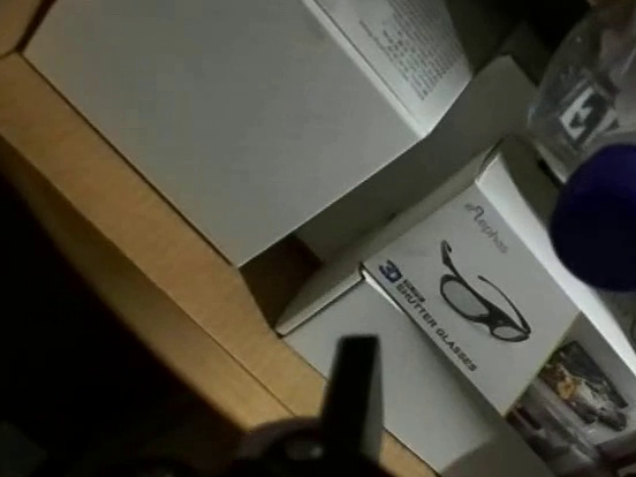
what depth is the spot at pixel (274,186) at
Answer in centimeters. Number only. 39.7
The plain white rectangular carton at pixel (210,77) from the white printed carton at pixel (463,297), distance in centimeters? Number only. 14.6
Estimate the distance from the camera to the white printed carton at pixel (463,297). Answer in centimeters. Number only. 37.8
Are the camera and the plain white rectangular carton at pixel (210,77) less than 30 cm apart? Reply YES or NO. NO.
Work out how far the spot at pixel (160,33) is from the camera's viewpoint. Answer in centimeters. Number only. 37.8
